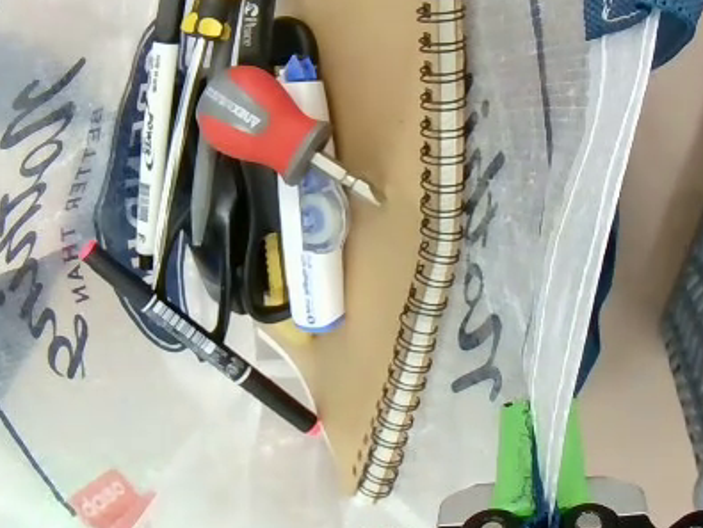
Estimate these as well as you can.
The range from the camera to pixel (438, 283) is fifteen centimetres.
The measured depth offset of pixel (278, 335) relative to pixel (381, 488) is four centimetres.
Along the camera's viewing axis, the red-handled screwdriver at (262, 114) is sixteen centimetres out.
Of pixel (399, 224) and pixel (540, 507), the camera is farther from pixel (399, 224).
